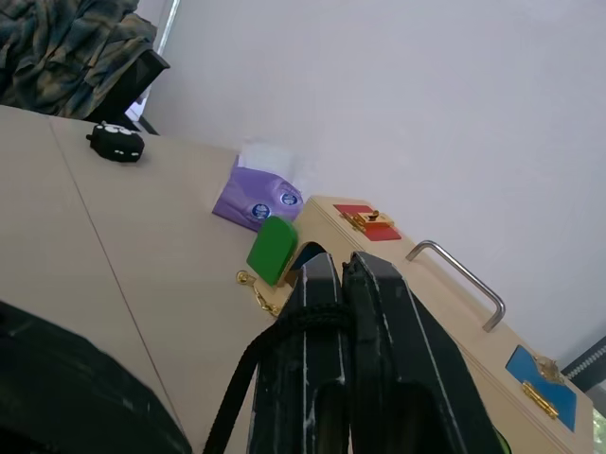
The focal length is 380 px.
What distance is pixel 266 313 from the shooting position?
0.403m

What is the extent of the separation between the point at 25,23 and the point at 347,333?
1120 millimetres

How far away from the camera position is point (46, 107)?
88.3 cm

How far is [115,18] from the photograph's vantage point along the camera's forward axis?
896mm

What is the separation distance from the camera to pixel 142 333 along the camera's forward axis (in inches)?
12.09

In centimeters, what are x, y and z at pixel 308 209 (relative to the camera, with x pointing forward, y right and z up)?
(37.8, 0.9, 1.7)

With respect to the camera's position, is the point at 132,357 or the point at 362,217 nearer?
the point at 132,357

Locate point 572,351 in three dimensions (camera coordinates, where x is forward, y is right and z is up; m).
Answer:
(0.507, 0.377, -0.173)

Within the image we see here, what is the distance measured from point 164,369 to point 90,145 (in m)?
0.361

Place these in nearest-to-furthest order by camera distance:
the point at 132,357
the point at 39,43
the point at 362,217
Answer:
the point at 132,357 → the point at 362,217 → the point at 39,43

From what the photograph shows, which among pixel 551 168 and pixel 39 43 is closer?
pixel 551 168

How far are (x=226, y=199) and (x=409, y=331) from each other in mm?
449

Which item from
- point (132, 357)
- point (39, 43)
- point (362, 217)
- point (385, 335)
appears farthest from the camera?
point (39, 43)

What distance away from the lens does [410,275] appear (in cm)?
33.8

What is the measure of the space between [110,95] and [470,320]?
87.6 centimetres

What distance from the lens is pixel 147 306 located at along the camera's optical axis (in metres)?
0.331

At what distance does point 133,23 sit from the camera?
90.6cm

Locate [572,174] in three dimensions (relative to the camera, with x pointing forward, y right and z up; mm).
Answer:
(510, 379, 73)

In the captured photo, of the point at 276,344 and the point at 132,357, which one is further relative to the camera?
the point at 132,357

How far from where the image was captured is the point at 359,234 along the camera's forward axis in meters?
0.358

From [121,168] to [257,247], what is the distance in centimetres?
24.4

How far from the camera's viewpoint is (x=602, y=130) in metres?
0.488

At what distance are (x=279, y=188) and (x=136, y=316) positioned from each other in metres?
0.262
